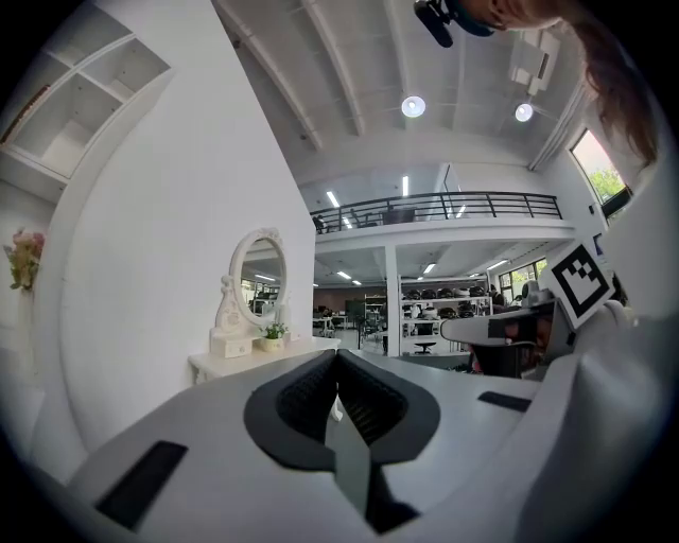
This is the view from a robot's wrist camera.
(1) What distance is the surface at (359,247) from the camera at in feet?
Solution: approx. 11.8 feet
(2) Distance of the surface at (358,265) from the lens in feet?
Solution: approx. 16.5 feet
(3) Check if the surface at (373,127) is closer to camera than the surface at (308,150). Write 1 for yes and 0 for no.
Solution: 1
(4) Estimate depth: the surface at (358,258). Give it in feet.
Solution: approx. 14.3 feet
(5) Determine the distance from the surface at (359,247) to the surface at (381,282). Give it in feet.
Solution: approx. 9.3 feet
